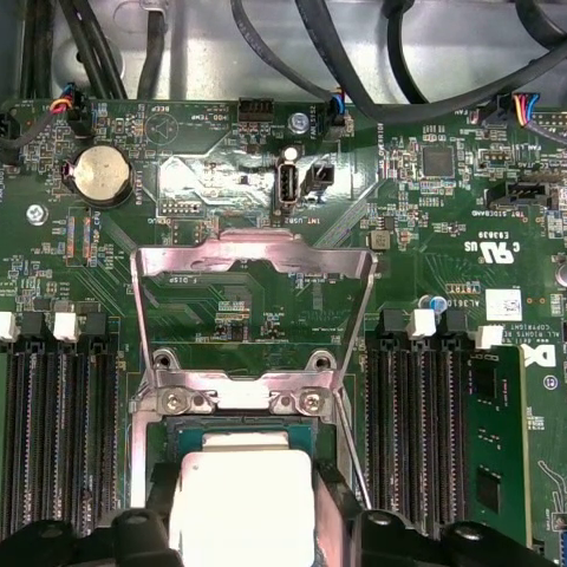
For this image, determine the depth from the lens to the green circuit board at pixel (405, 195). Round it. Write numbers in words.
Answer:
seventeen centimetres
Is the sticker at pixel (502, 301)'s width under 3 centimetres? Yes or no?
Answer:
yes
